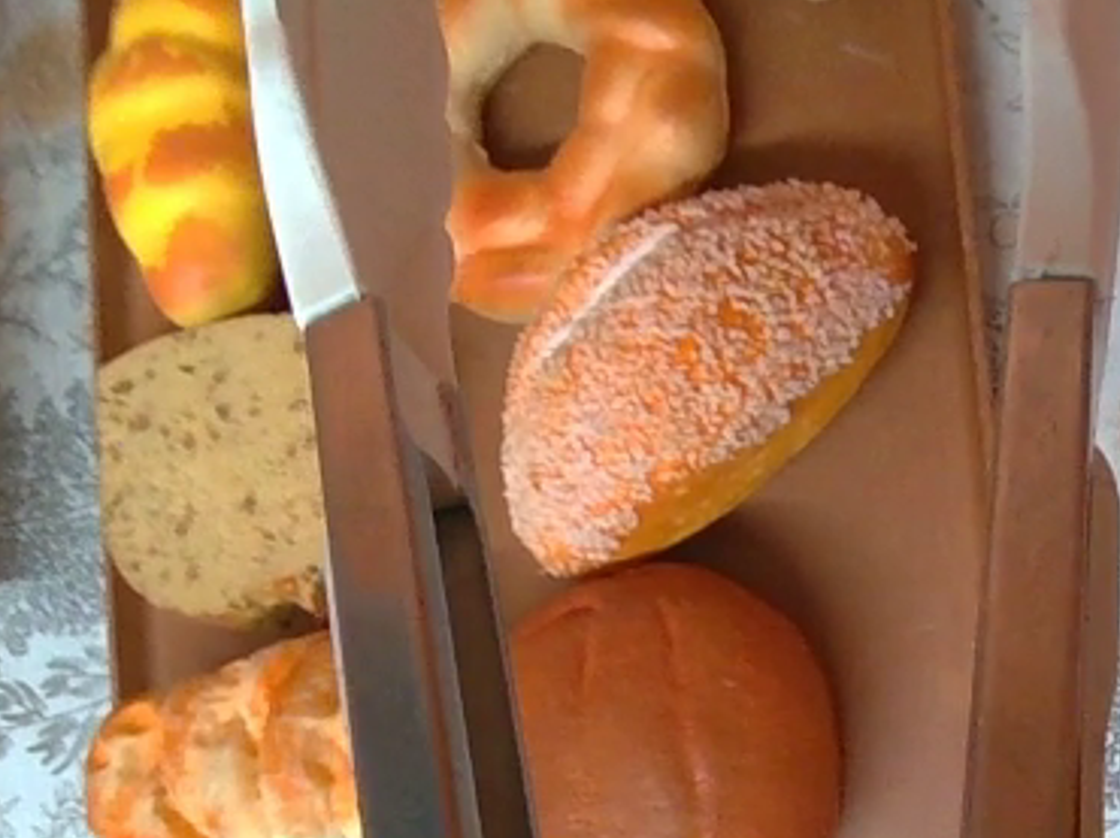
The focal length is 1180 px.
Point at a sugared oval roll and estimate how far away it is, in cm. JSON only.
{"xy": [691, 364], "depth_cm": 24.2}
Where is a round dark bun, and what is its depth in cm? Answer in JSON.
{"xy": [673, 803], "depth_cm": 24.5}
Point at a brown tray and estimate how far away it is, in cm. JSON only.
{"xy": [918, 724], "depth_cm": 27.5}
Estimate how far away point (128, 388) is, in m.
0.338
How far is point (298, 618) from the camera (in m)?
0.336
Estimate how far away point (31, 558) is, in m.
0.389
